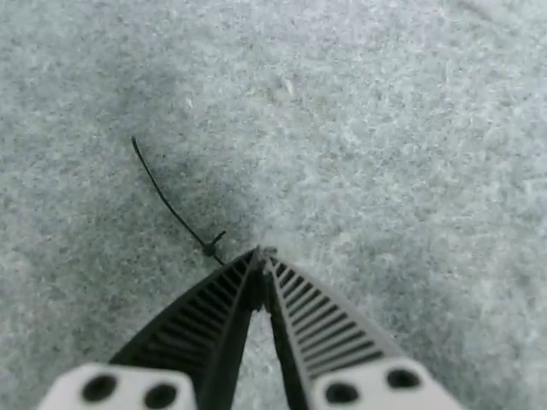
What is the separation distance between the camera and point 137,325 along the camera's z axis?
0.17 metres

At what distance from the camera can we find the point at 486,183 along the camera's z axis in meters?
0.19

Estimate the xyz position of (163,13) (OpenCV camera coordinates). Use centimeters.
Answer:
(-6.6, -11.5, 23.2)

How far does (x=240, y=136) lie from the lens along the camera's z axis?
0.20 metres

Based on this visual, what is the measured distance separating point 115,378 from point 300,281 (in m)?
0.06

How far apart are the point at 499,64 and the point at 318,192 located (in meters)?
0.13

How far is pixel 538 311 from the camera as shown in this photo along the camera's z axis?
0.17 m

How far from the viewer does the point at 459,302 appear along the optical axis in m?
0.17

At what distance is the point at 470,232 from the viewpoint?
0.597 ft

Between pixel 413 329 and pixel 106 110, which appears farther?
pixel 106 110

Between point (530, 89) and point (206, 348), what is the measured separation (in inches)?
8.65

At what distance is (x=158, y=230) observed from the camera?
181 millimetres

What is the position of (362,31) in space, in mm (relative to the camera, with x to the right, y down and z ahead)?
(51, -100, 224)

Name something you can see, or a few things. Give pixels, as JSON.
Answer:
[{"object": "thin black cable tie", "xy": [170, 205]}]

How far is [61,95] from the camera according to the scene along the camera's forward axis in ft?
0.69

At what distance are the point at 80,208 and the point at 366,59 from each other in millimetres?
170

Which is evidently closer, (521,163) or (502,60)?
(521,163)

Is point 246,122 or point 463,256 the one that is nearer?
point 463,256
